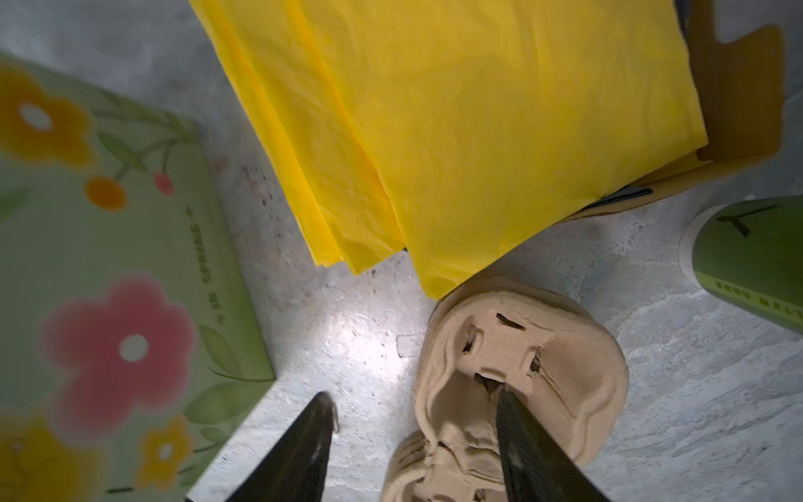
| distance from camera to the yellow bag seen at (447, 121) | 14.6 cm. |
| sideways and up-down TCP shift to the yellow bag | Right by 2.0 cm, up by 7.6 cm. |
